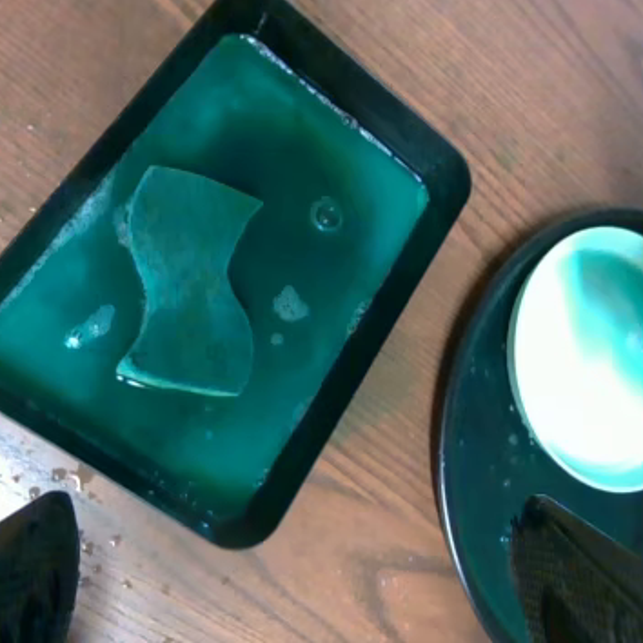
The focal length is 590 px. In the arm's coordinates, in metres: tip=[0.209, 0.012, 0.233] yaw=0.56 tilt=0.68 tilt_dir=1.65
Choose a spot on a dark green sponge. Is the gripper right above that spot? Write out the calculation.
Dark green sponge: pixel (189, 215)
Spot straight below the gripper: (136, 432)
Gap right in the image ~ 0.021 m
Gap up in the image ~ 0.117 m
Image right, in the arm's axes = (cos(yaw), sin(yaw)) = (cos(0.56), sin(0.56)) = (0.847, 0.531)
Image up, in the arm's axes = (-sin(yaw), cos(yaw)) = (-0.531, 0.847)
Move = gap right * image right + gap up * image up = 0.021 * (0.847, 0.531) + 0.117 * (-0.531, 0.847) = (-0.044, 0.110) m
Goal = tip + move = (0.209, 0.012) + (-0.044, 0.110) = (0.165, 0.122) m
Length of the move = sqrt((-0.044)**2 + 0.110**2) = 0.118 m
Lined up (within 0.02 m)? 0.118 >= 0.02, so no
